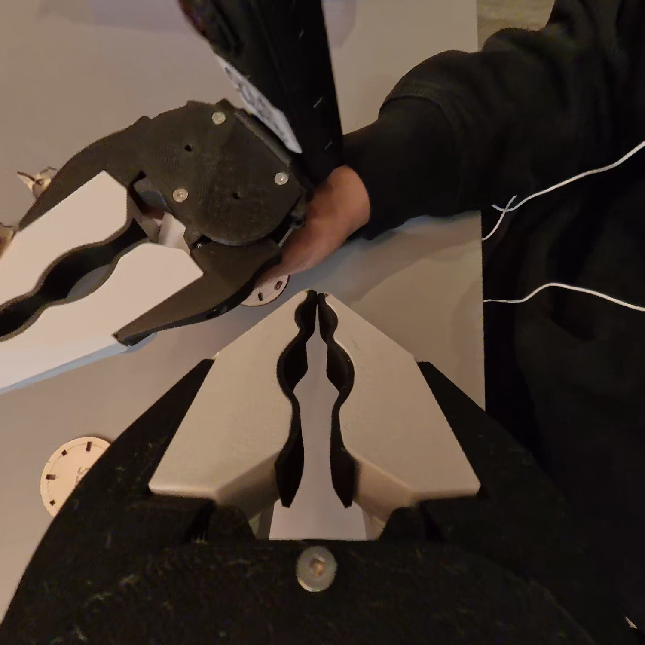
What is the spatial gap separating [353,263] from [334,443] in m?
0.21

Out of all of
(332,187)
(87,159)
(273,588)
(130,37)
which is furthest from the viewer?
(130,37)

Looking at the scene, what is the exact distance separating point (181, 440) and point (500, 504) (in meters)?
0.06

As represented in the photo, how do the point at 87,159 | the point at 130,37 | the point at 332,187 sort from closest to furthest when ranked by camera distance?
the point at 87,159, the point at 332,187, the point at 130,37

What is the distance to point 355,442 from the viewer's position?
73 mm

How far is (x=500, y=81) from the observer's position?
24.1 cm

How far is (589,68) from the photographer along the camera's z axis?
24.4 centimetres

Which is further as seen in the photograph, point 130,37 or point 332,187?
point 130,37

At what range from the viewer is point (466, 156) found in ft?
0.79

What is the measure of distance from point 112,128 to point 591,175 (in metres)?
0.39

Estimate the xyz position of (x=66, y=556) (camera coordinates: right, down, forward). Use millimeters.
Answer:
(-41, 37, 53)

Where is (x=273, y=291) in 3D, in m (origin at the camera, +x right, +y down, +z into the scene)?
(-0.038, -0.022, 0.265)

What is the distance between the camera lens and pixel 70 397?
242 millimetres

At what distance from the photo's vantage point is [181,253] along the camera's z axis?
0.14m

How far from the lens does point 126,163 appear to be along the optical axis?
0.15 metres

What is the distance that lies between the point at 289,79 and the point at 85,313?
107 mm

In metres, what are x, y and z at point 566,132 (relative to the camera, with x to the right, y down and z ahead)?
(0.174, -0.134, 0.253)

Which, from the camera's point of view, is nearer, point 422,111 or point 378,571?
point 378,571

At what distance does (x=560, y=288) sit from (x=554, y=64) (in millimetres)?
152

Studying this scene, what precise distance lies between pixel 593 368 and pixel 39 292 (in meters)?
0.29

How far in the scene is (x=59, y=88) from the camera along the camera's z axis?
0.32 m

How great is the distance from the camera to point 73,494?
63mm
